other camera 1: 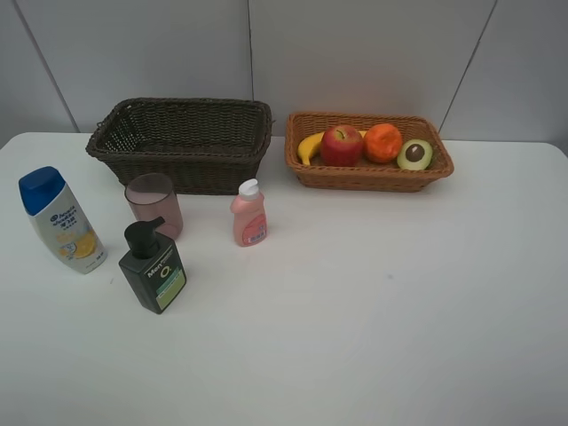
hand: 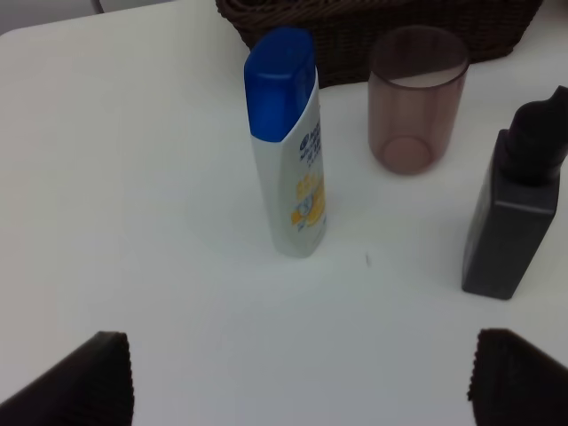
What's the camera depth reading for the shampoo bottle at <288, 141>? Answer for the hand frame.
about 31.9 cm
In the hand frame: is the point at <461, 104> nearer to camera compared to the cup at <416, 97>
no
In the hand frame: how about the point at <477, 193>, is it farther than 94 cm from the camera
no
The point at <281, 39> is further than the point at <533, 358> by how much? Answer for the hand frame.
about 21.4 cm
